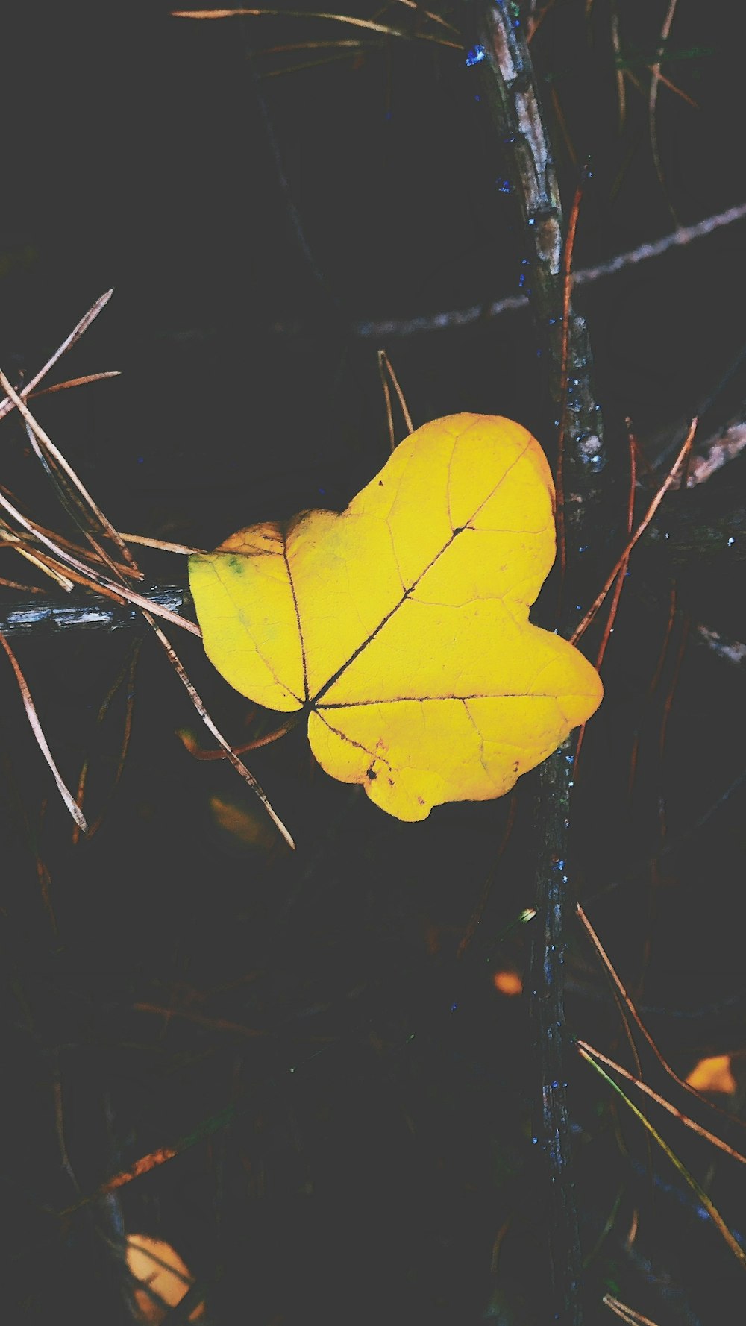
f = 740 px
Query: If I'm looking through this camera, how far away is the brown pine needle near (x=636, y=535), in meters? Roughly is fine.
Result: 0.13 m.
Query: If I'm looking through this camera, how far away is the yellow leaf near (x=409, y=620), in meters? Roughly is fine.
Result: 0.11 m.
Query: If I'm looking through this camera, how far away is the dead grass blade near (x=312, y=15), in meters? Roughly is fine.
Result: 0.12 m.
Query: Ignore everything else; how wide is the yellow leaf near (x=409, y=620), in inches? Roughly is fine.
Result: Close to 2 in.
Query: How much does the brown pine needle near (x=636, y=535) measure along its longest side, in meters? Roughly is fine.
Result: around 0.04 m
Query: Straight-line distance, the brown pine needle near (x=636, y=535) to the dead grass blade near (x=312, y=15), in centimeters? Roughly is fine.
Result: Around 10 cm.
